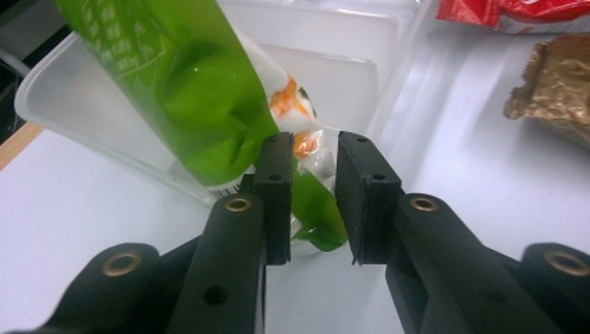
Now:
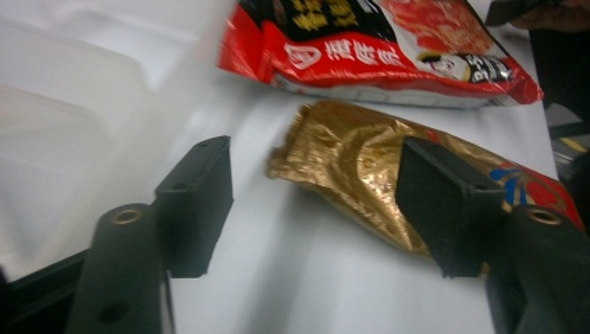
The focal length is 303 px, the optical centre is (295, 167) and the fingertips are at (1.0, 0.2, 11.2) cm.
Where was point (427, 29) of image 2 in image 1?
out of view
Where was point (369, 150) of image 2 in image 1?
out of view
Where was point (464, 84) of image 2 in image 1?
out of view
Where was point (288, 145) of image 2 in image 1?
[531, 84]
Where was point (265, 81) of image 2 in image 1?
[488, 24]
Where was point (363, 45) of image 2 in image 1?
out of view
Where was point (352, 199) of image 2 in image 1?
out of view
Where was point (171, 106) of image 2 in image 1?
[405, 60]
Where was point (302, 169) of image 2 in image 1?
[553, 106]
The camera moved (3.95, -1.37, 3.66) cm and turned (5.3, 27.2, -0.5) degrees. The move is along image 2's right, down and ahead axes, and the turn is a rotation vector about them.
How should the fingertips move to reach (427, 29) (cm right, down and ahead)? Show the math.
In image 1: out of view, so can't triangulate
Estimated depth ≈ 24.1 cm
Right of the camera ≈ 10.7 cm
Down from the camera ≈ -11.0 cm
Offset = (right, down, depth) − fingertips = (10.7, -11.0, 24.1) − (1.0, 0.2, 11.2) = (9.7, -11.2, 12.9) cm
Between the fingers? no
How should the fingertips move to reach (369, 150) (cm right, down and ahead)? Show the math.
In image 1: out of view, so can't triangulate
Estimated depth ≈ 16.4 cm
Right of the camera = (x − centre x) × depth / focal length = (369 − 295) × 16.4 / 303 = 4.0 cm
Down from the camera = (y − centre y) × depth / focal length = (150 − 167) × 16.4 / 303 = -0.9 cm
Offset = (right, down, depth) − fingertips = (4.0, -0.9, 16.4) − (1.0, 0.2, 11.2) = (3.0, -1.1, 5.2) cm
Between the fingers? no
